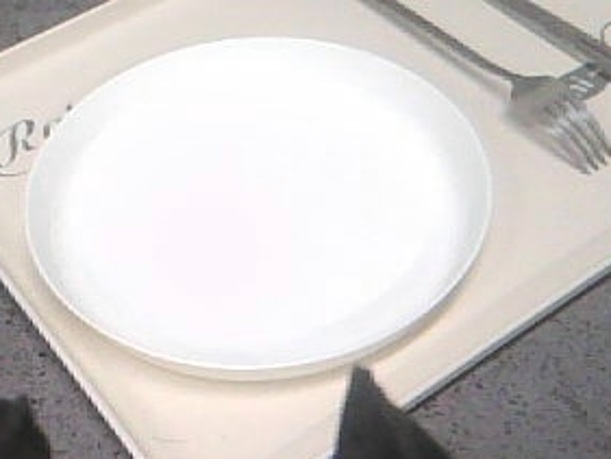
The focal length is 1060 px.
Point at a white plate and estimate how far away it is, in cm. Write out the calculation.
Pixel: (253, 207)
Edges: (27, 207), (488, 207)
Size in the image = 488 - 27 = 461 px
Physical size: about 18.0 cm
Distance = focal length * physical size / size in the image = 1060 * 18.0 / 461 = 41.4 cm
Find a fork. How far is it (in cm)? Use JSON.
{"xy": [546, 103], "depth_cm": 45.2}
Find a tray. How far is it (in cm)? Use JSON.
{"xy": [218, 442], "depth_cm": 36.4}
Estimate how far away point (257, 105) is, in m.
0.47
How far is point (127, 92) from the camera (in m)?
0.47
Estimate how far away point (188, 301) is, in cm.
40.3
